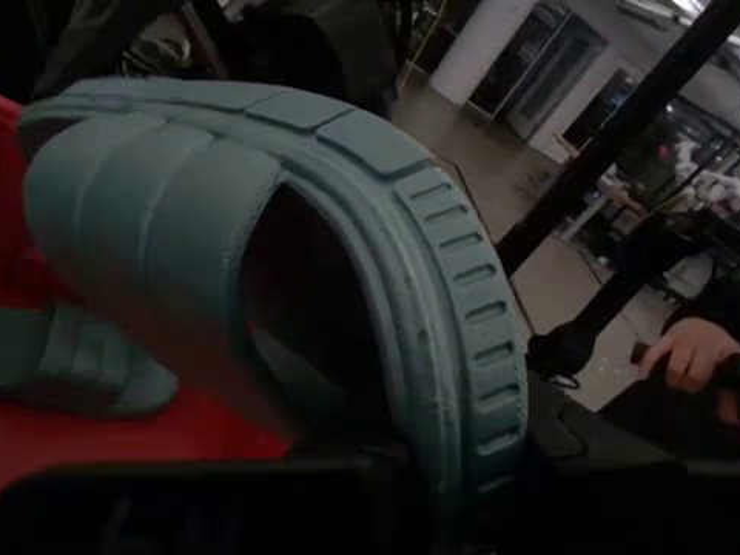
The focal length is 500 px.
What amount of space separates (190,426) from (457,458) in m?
0.523

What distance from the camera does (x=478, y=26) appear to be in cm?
625.3

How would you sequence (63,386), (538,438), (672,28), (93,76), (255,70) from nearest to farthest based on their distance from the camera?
(538,438) < (93,76) < (255,70) < (63,386) < (672,28)

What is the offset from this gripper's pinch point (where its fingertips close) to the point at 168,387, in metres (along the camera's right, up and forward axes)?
(-0.225, -0.095, 0.421)

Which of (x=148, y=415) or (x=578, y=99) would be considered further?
(x=578, y=99)

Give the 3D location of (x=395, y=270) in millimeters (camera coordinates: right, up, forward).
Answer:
(4, 1, 77)

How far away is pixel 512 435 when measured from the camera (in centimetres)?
7.2

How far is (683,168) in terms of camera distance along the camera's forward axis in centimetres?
592.6

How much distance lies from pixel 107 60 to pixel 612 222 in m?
6.679

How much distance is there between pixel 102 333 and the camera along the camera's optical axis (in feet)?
1.686

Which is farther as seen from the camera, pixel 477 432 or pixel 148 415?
pixel 148 415

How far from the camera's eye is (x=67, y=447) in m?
0.456

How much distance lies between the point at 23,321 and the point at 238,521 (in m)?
0.569

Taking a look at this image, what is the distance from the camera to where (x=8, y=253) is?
52.6cm

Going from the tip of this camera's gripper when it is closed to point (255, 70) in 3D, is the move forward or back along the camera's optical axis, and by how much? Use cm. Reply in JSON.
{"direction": "forward", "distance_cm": 15.6}

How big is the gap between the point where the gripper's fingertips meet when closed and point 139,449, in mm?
472

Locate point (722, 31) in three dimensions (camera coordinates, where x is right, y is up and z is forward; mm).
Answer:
(425, 297, 578)

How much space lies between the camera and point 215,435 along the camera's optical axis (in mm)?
544

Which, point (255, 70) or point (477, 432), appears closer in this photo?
point (477, 432)

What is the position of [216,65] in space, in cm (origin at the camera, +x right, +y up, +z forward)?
(-7.7, 10.7, 25.6)

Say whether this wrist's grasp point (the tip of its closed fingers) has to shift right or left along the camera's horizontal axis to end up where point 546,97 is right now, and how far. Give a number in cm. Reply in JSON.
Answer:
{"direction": "right", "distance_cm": 234.3}

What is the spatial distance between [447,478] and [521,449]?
0.038 ft

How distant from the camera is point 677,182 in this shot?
5.937 metres

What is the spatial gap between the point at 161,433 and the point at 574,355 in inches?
28.28

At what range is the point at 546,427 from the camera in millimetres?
68

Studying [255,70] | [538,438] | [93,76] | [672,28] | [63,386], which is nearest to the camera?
[538,438]

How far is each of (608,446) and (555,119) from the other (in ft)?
23.767
